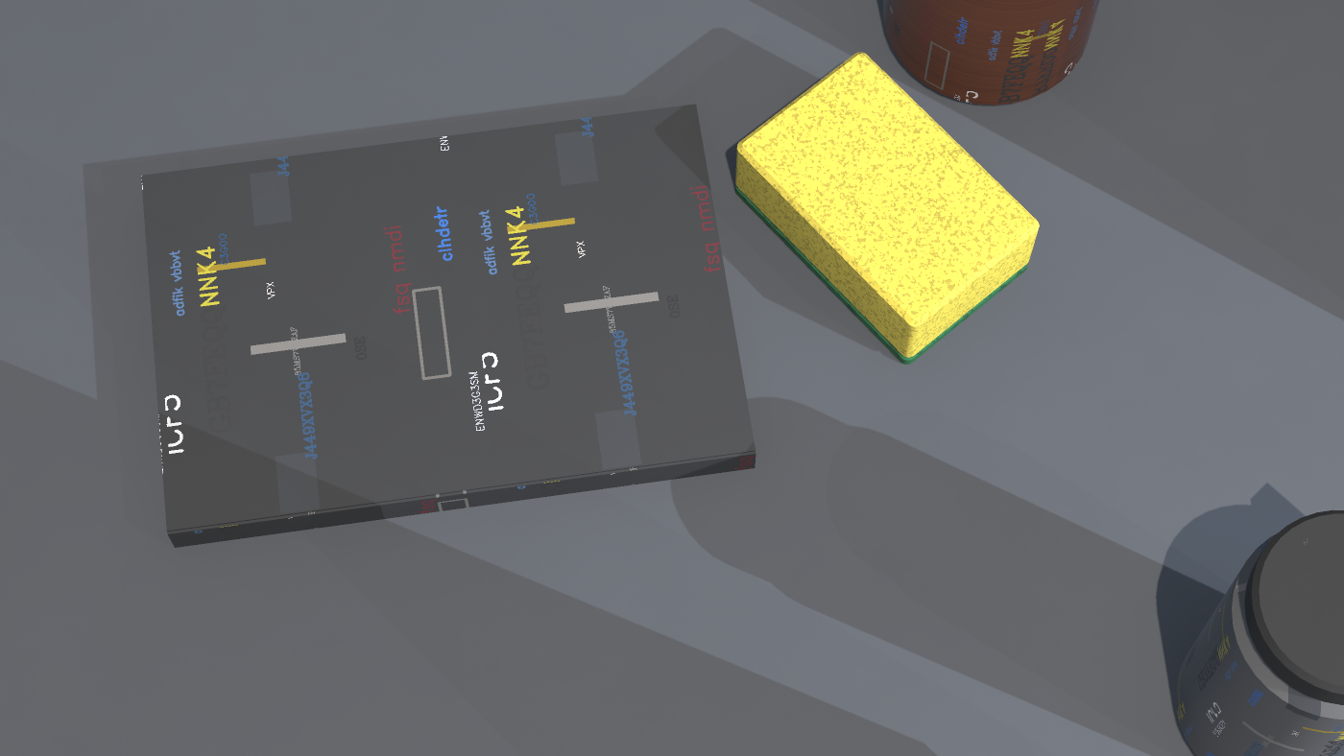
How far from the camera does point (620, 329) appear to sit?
974 mm

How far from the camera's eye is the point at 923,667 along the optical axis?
0.94 metres

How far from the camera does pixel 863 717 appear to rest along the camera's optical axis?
0.93 metres

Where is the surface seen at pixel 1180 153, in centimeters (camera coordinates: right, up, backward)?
(20.6, 9.1, -102.2)

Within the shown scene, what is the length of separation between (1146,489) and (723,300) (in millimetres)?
178

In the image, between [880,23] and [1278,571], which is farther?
[880,23]

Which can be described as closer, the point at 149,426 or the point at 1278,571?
the point at 1278,571

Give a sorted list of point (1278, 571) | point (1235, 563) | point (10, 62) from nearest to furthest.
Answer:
point (1278, 571) → point (1235, 563) → point (10, 62)

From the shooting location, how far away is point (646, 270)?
984 mm

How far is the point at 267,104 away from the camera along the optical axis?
1032 mm

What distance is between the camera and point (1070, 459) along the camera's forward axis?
97.0cm

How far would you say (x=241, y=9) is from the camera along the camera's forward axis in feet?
3.44

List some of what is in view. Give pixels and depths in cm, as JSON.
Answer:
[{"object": "book", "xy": [441, 325], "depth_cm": 97.4}]

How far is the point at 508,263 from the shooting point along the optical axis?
0.98 metres

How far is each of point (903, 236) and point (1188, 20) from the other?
0.582 ft

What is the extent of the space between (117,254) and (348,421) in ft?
0.41

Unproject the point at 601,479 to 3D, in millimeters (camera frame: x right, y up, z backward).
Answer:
(-27, -38, -955)

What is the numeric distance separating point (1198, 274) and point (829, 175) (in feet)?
0.51
